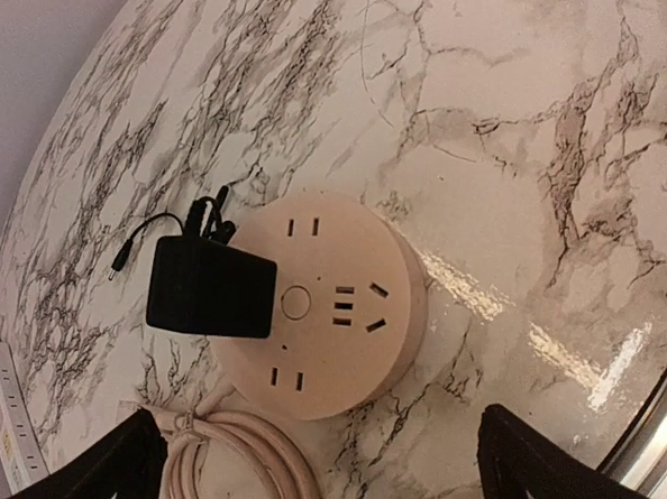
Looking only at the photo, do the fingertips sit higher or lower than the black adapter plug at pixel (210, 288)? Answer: lower
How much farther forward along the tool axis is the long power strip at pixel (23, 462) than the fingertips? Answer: 82 millimeters
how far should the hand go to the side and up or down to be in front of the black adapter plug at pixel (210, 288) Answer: left 38 millimeters, up 17 millimeters
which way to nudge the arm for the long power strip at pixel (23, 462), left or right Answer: left
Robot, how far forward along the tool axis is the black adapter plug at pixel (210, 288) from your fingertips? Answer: 48 millimeters
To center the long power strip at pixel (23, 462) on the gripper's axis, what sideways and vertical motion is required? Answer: left 309 millimeters, down 240 millimeters
